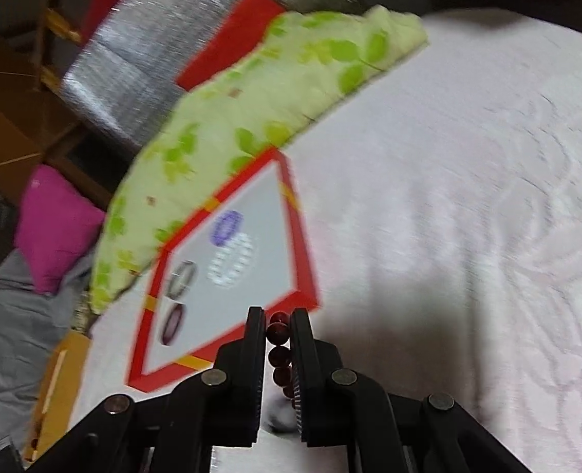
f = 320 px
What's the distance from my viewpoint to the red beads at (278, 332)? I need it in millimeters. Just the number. 117
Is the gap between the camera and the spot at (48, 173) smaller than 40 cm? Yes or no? no
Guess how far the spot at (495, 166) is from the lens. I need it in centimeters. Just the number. 19.9
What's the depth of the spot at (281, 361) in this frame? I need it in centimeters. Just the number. 12.0
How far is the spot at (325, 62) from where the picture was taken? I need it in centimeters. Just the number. 40.4
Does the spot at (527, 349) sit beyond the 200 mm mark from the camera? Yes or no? no
